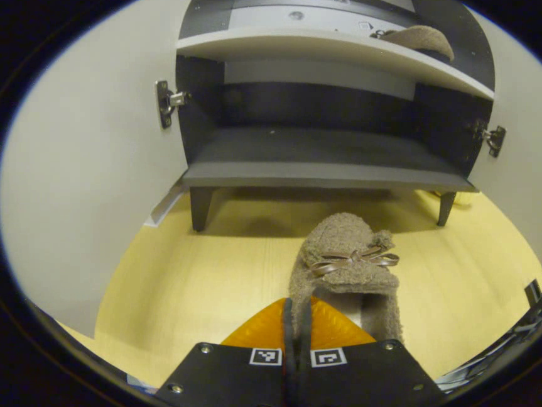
Operator: Q: distance between the point at (428,97) and the floor at (190,285)?
Robot: 61 cm
Operator: If I'm looking through this camera, how far away is the floor at (190,285)?
Robot: 24 cm
Operator: What distance separates the point at (281,227) from the camera?
Robot: 32 cm
